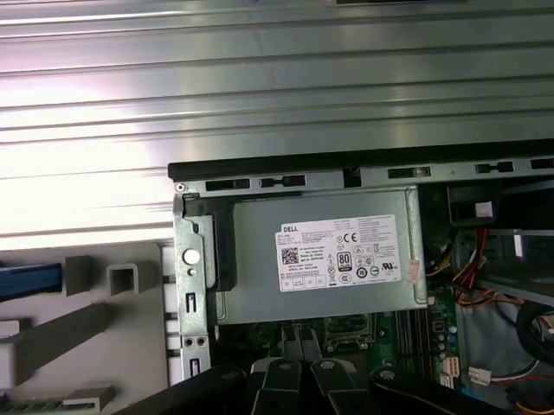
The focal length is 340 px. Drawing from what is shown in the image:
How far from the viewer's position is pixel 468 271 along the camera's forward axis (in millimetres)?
318

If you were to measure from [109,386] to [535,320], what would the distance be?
432mm

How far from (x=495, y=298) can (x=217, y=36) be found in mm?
404

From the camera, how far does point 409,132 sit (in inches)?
15.12

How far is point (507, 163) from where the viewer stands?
21.3 cm

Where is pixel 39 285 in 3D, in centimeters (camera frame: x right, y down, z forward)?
(-20.9, 6.5, 29.8)

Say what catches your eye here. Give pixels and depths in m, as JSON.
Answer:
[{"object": "blue plastic strip", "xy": [31, 279], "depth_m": 0.290}]

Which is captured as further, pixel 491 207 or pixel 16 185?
pixel 16 185

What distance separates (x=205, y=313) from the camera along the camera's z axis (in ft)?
0.653

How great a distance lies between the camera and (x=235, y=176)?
208 millimetres

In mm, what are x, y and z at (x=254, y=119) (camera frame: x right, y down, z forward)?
(-26, -103, 381)

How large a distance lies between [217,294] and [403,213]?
129 mm

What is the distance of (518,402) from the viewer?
355 mm

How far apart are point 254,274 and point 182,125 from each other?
9.10 inches

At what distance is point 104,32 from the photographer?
0.383 meters

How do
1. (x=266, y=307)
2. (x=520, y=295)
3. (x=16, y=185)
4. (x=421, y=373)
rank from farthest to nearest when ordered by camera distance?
(x=16, y=185) → (x=421, y=373) → (x=520, y=295) → (x=266, y=307)

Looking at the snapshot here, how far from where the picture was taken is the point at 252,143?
38.0cm

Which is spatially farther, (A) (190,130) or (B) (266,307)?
(A) (190,130)
